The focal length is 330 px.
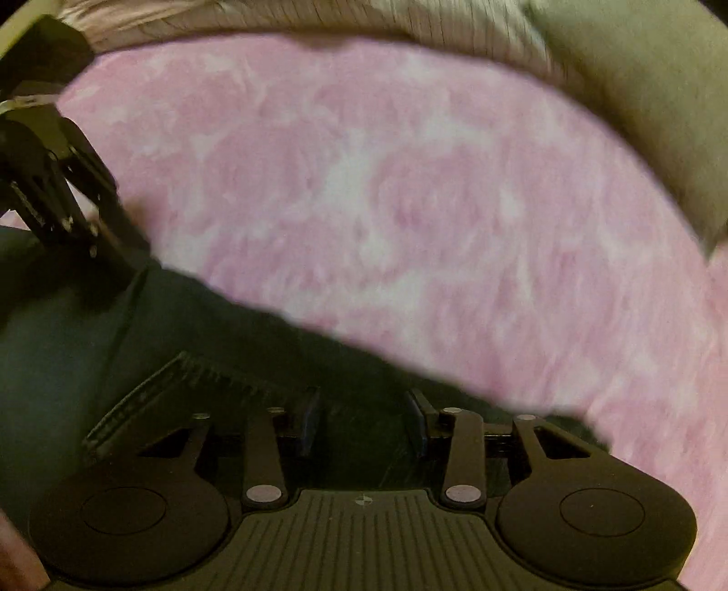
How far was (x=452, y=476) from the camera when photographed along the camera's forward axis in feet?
0.20

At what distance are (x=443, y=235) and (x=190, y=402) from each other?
0.18 meters

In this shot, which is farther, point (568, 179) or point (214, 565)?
point (568, 179)

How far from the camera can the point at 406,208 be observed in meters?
0.23

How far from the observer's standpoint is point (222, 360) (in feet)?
0.47

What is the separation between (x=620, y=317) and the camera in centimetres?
20.0

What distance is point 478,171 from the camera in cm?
24.7

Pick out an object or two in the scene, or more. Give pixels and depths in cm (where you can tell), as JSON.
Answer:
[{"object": "striped blanket", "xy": [455, 22]}, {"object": "grey-green pillow", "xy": [637, 91]}, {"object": "pants", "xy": [204, 328], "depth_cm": 15.2}]

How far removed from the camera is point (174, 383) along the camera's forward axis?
0.14m

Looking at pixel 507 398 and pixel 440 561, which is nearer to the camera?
pixel 440 561

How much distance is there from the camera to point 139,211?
0.743 ft

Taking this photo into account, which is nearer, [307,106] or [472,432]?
[472,432]

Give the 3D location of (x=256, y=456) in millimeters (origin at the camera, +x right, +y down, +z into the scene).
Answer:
(-22, 31, 70)

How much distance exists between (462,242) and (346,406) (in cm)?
13.9

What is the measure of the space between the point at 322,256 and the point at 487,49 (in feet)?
1.32

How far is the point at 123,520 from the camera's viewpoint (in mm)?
43

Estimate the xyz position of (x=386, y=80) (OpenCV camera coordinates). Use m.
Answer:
(0.033, -0.255, 0.301)

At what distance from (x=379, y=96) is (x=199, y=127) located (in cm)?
17.6
